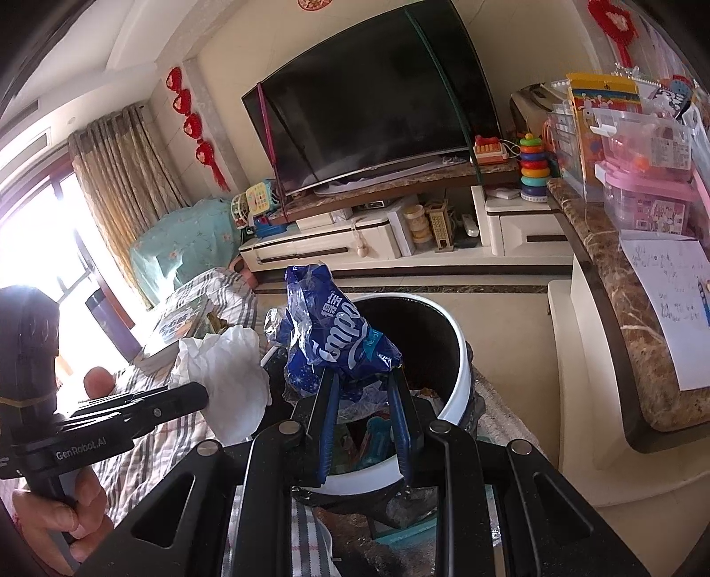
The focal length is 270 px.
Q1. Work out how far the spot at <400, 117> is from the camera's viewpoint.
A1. The spot at <400, 117> sits about 936 mm away.

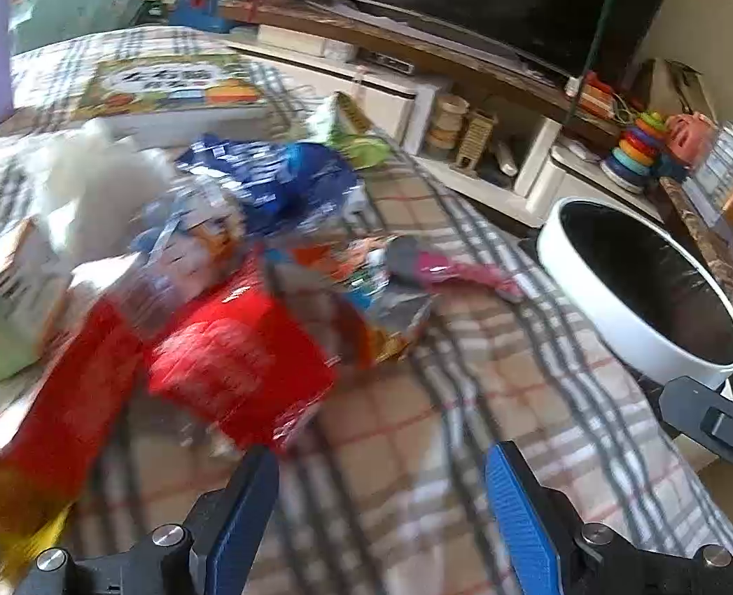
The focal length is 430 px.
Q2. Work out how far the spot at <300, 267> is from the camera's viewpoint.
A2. The spot at <300, 267> sits about 181 mm away.

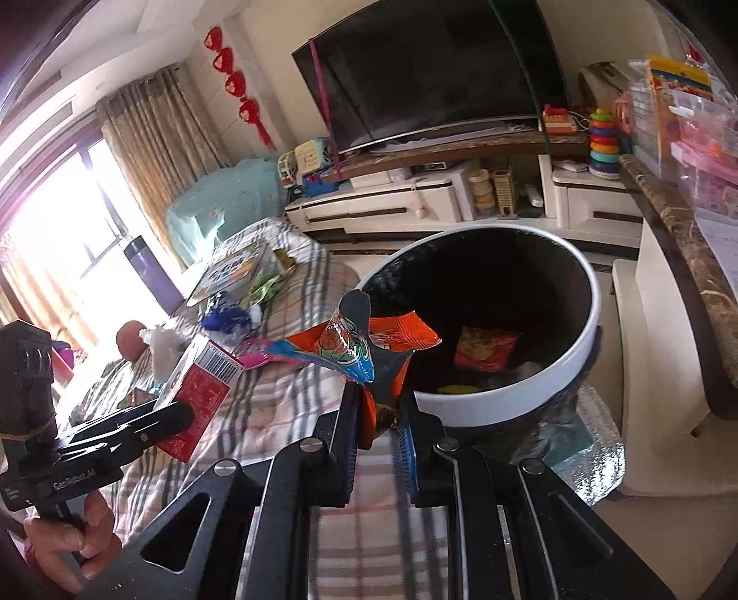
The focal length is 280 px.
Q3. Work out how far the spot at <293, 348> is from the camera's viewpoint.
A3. The spot at <293, 348> sits about 129 mm away.

